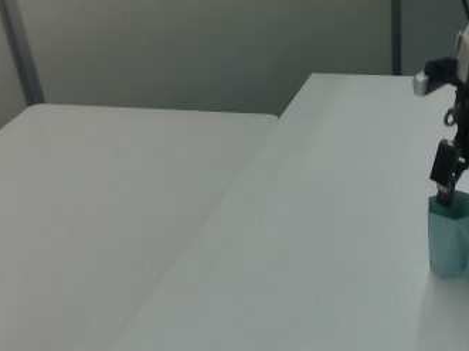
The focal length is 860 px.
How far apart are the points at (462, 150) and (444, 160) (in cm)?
4.2
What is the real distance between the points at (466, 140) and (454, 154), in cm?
3.1
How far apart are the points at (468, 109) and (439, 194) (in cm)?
12.6
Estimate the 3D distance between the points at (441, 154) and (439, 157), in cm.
0.5
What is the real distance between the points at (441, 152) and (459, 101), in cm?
6.9
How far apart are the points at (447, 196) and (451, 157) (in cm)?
7.2
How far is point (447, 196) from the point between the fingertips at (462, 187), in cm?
5.5
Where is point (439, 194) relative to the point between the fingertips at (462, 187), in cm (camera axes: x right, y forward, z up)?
-4.0, -3.8, -1.5
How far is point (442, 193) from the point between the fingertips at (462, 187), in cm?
5.9
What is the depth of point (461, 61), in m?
1.090
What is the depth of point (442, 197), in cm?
118.3
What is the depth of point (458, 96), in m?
1.122
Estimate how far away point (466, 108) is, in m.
1.113
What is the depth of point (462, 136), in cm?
113.6
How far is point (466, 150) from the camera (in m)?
1.150
